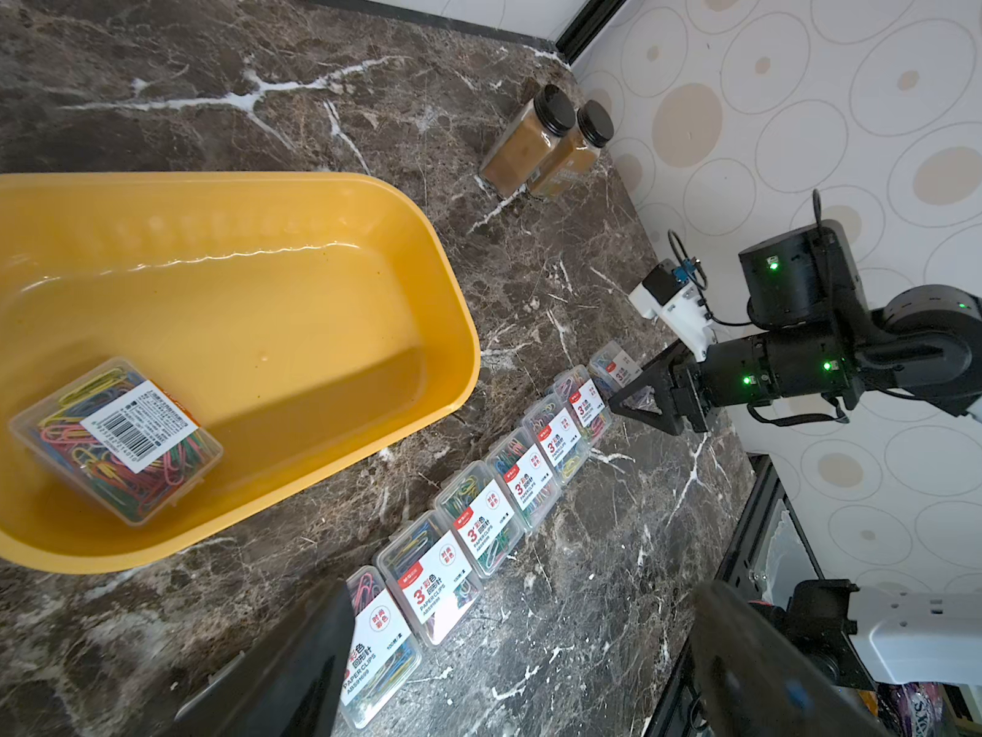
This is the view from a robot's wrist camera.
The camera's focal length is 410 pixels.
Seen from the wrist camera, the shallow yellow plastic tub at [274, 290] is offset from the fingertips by 16.7 cm to the left.
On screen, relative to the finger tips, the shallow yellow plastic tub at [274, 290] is higher.
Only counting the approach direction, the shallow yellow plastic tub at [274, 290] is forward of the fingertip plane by 21.1 cm.
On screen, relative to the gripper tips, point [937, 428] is higher.
